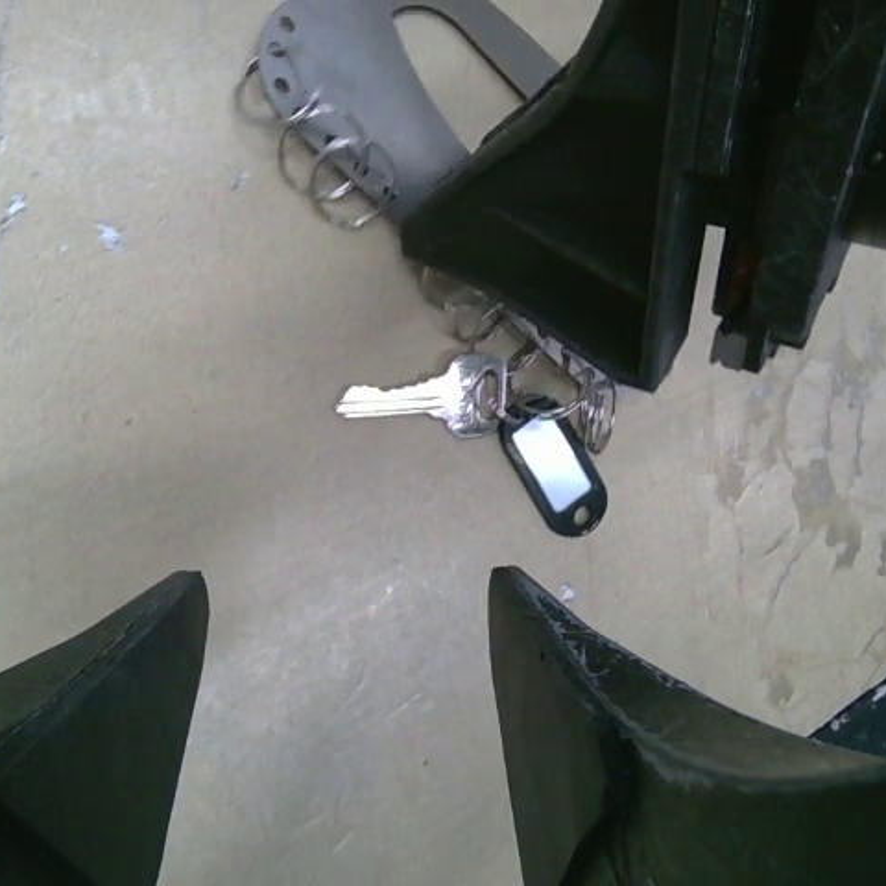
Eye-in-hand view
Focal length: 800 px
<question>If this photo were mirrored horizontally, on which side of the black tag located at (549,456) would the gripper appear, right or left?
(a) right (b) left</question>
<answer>a</answer>
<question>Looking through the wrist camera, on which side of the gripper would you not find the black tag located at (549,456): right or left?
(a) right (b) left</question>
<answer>b</answer>
